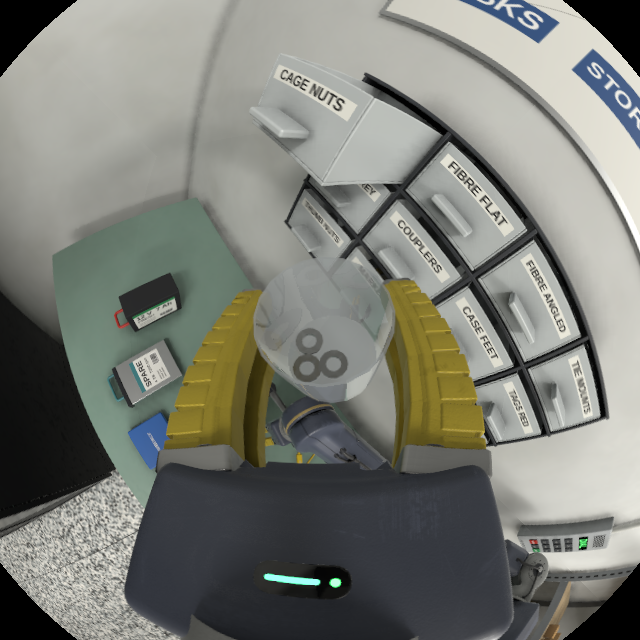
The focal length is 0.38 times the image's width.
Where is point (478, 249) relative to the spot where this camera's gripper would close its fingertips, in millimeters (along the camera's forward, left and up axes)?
(15, -125, 57)

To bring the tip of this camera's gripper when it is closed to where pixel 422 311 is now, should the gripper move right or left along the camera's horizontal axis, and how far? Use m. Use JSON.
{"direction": "right", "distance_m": 0.042}

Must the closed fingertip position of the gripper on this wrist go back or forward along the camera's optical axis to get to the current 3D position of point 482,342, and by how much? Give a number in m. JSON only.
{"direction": "forward", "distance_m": 0.045}

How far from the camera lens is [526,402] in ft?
0.562

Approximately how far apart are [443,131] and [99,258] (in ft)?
2.952

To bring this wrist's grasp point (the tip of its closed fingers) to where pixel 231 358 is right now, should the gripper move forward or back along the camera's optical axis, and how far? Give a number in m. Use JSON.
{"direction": "back", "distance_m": 0.055}

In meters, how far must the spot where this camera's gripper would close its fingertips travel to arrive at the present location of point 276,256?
0.507

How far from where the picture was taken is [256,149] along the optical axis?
1.555 ft

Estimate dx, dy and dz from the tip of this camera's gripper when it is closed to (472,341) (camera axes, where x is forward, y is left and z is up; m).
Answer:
(0.053, -0.142, -0.022)

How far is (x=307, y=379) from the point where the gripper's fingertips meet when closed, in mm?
46

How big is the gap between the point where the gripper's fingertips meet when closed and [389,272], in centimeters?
12.3

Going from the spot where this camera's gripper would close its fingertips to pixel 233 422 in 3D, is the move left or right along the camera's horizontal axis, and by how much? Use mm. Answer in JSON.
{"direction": "left", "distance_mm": 32}

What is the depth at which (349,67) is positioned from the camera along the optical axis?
9.23 inches

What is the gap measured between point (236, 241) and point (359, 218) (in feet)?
2.019

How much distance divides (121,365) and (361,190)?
2.013 feet

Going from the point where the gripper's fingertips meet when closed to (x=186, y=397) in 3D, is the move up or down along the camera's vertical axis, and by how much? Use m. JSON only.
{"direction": "down", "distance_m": 0.028}

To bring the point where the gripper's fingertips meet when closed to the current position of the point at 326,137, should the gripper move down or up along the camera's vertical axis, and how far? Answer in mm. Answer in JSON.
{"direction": "up", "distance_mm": 100}

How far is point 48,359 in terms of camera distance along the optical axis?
25.72 inches

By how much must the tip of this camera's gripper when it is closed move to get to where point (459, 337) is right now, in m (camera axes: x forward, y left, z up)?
(0.063, -0.132, -0.018)

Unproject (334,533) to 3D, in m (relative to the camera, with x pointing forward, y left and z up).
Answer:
(0.035, -0.003, -0.043)
